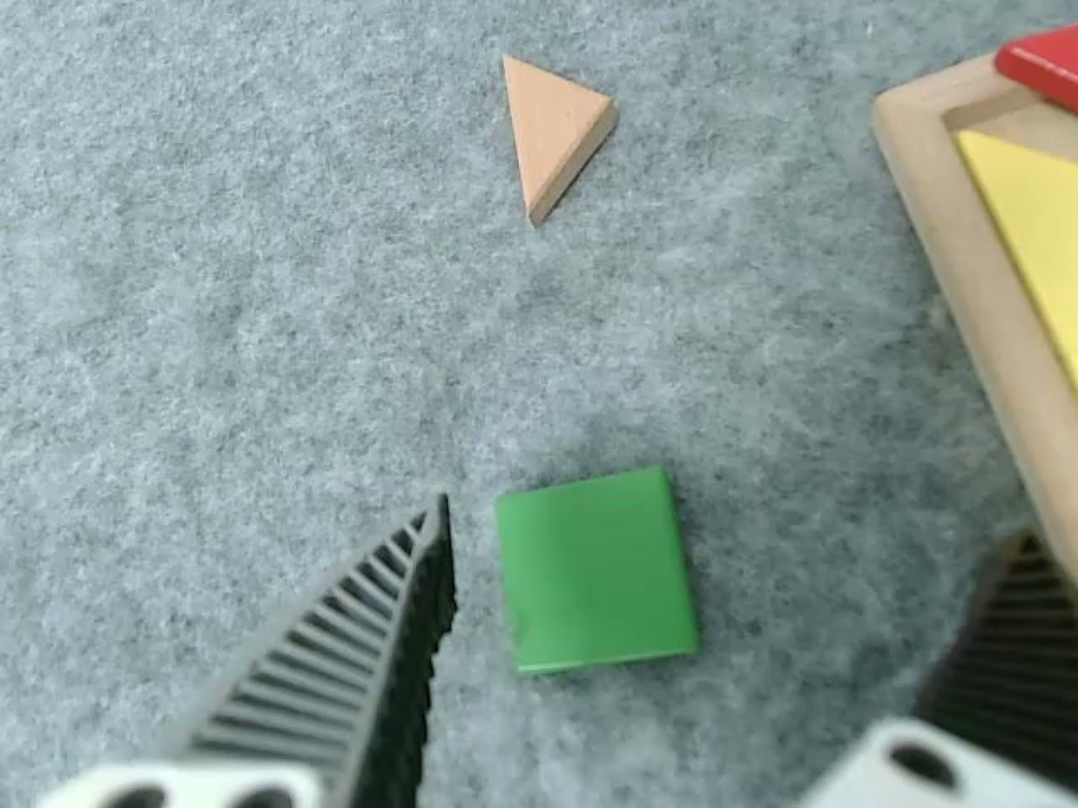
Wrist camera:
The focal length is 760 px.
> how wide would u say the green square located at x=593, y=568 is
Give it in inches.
~1.4 in
